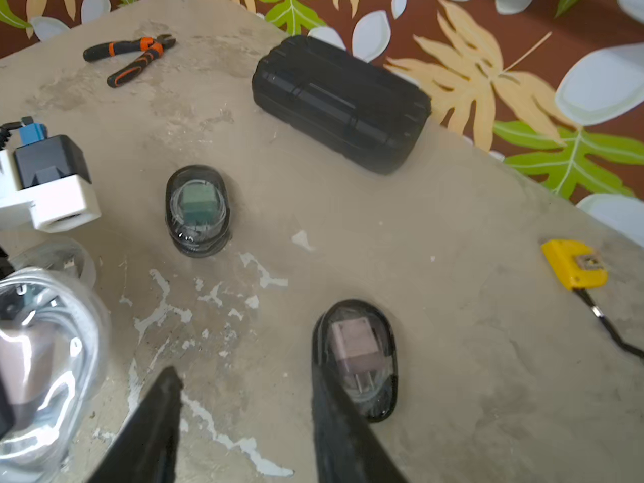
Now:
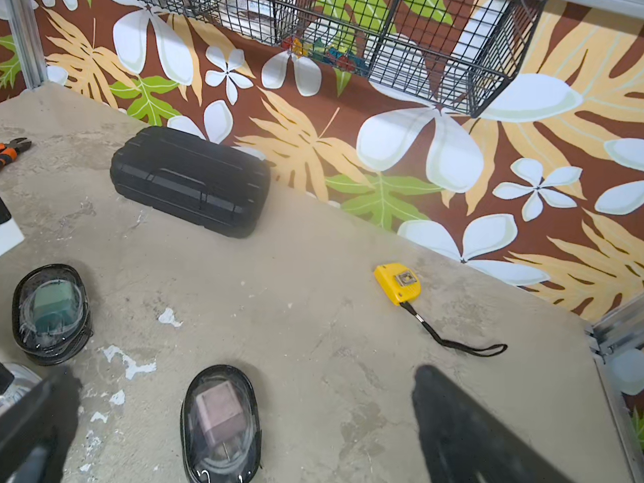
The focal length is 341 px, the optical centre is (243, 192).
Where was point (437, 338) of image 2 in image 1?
[617, 340]
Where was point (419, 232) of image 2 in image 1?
[612, 210]
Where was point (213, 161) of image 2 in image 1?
[366, 82]
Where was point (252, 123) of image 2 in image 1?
[415, 43]
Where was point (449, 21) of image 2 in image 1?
out of view
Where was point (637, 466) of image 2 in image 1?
out of view
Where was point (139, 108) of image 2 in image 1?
[279, 15]
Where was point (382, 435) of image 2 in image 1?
[528, 421]
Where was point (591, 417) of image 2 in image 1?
out of view
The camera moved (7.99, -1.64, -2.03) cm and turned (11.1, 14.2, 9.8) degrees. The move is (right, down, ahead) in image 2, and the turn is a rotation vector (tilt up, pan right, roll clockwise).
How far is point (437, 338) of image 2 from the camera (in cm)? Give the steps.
Same point in image 1: (617, 340)
Lens distortion: small, but non-square pixels can throw off triangulation
Depth ≈ 46.4 cm
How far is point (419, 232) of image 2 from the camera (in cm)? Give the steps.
Same point in image 1: (612, 210)
Lens distortion: small
Corrected for the turn = (612, 210) rotated by (-11.1, -14.2, -9.8) degrees = (471, 222)
Parallax in x = 471 − 419 = 52 px
Pixels from centre = 471 − 243 = 228 px
Depth = (focal length × move right − pixels from centre × move ahead) / parallax = (341 × 7.99 − 228 × (-2.03)) / 52 = (2724.59 − (-462.84)) / 52 = 3187.43 / 52 = 61.3 cm
